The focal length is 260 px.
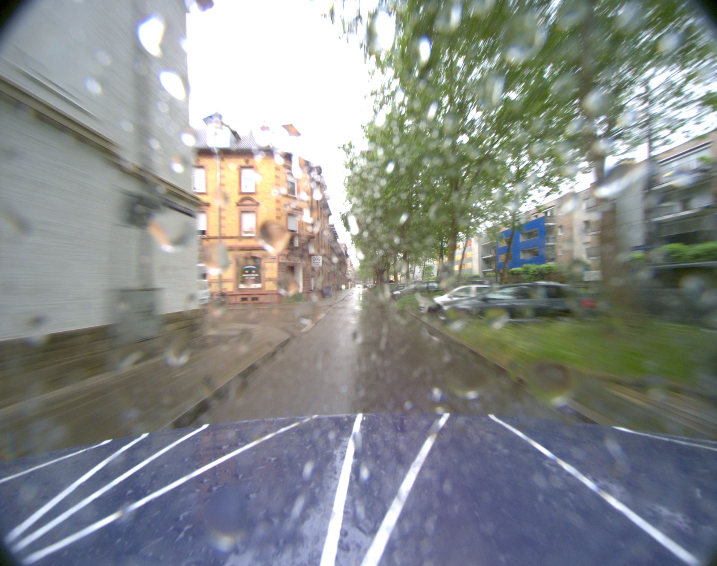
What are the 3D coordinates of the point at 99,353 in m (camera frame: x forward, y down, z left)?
(4.08, 1.12, 4.10)

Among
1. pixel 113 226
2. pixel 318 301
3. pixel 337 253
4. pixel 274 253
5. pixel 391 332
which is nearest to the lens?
pixel 113 226

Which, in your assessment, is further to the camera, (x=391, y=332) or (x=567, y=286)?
(x=567, y=286)

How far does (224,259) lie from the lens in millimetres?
19013

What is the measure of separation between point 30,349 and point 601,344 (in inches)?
357

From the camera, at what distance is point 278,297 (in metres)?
19.3

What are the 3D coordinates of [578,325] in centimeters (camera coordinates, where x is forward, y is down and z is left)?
(671, 112, -577)

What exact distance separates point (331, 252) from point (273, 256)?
708 inches

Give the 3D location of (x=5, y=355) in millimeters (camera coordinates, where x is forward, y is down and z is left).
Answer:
(3051, 862, 4183)

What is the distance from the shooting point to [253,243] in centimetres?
1923

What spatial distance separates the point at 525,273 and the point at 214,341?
39.5 metres

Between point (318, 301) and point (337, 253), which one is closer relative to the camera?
point (318, 301)

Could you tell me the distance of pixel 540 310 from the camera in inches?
281

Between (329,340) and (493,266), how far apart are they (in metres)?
54.2

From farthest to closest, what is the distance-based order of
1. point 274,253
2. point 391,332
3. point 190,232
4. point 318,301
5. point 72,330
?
point 318,301 > point 274,253 > point 391,332 > point 190,232 > point 72,330

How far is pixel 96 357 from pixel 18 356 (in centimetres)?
94

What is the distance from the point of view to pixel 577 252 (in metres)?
33.3

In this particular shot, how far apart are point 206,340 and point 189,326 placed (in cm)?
86

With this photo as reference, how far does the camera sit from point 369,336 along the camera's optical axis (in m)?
9.70

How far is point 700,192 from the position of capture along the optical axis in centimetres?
2059

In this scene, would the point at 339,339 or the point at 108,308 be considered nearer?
the point at 108,308

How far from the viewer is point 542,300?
726 centimetres

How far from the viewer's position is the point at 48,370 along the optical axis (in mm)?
3415
